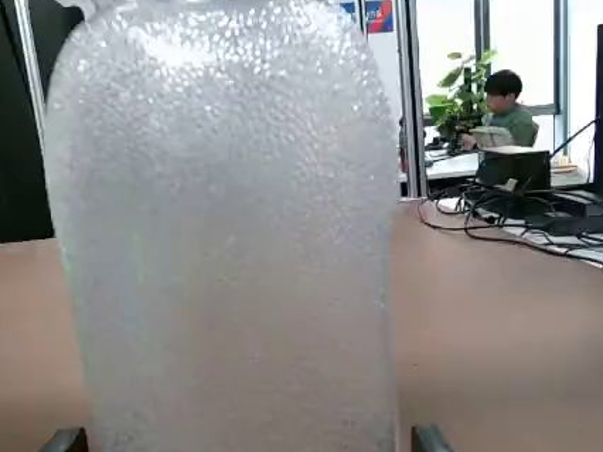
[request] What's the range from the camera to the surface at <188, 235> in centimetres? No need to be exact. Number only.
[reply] 11
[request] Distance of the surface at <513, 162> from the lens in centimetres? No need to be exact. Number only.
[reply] 103
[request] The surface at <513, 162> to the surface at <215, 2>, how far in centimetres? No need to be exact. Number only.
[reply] 101
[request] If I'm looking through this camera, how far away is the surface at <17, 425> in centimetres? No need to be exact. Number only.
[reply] 40
